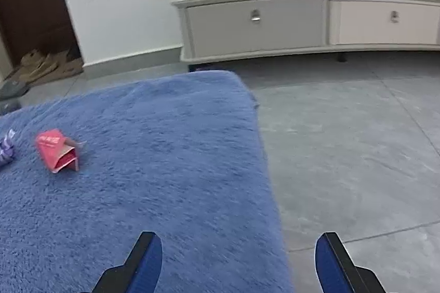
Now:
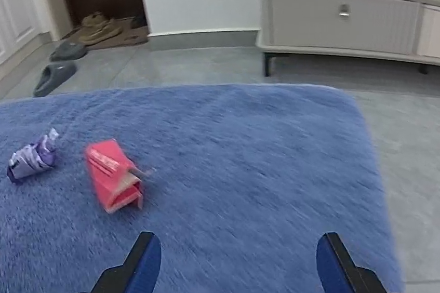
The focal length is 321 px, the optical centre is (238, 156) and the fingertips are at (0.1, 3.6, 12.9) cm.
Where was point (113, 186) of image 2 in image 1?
[56, 154]
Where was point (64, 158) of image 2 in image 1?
[20, 152]
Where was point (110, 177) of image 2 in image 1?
[53, 148]
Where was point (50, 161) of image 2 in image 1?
[10, 154]
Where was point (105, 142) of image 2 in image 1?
[50, 131]
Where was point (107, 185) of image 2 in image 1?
[52, 154]
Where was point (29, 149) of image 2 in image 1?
out of view
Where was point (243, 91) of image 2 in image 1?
[149, 84]
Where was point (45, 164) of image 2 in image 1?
[7, 156]
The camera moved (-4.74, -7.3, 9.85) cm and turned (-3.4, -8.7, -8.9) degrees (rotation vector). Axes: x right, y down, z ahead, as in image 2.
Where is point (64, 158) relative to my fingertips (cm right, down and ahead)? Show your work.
In image 1: (20, 152)
Lens distortion: too large to triangulate
Depth by eye ≈ 31.3 cm
Right of the camera ≈ -19.0 cm
Down from the camera ≈ 0.2 cm
From the fingertips = (right, down, depth) - fingertips = (-19.0, 0.2, 31.3) - (0.1, 3.6, 12.9) = (-19.1, -3.4, 18.4) cm
Would the fingertips close on that exact spot? no
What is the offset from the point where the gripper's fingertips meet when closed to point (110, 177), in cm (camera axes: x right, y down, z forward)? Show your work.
In image 1: (53, 148)
Lens distortion: too large to triangulate
Depth by eye ≈ 24.4 cm
Right of the camera ≈ -10.3 cm
Down from the camera ≈ 1.7 cm
From the fingertips = (right, down, depth) - fingertips = (-10.3, 1.7, 24.4) - (0.1, 3.6, 12.9) = (-10.4, -1.9, 11.5) cm
Would the fingertips close on that exact spot? no
